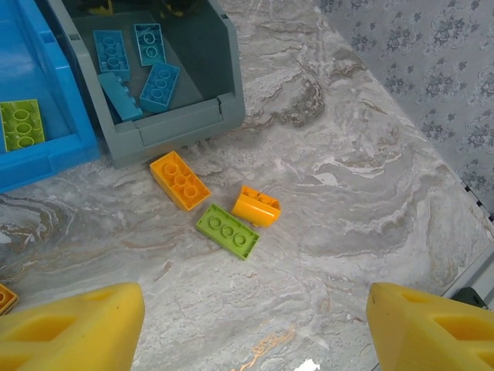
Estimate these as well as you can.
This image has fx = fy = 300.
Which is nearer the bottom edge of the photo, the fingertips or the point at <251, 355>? The point at <251, 355> is nearer the bottom of the photo than the fingertips.
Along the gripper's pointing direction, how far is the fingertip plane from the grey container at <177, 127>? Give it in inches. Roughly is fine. Looks like 9in.
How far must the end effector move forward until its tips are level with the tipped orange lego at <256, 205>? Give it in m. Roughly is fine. That'd be 0.21m.
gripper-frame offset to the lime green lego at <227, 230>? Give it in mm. Measured from the fingertips in the end effector's frame, the lime green lego at <227, 230> lies 29mm left, 111mm down and 203mm forward.
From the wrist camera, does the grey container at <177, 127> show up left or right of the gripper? The answer is left.
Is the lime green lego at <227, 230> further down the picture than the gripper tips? No.
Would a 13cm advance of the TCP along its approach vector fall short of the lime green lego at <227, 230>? yes
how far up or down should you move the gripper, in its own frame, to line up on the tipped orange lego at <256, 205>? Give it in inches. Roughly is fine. The gripper's vertical error to the tipped orange lego at <256, 205>, expressed in its own frame, is 3in down.
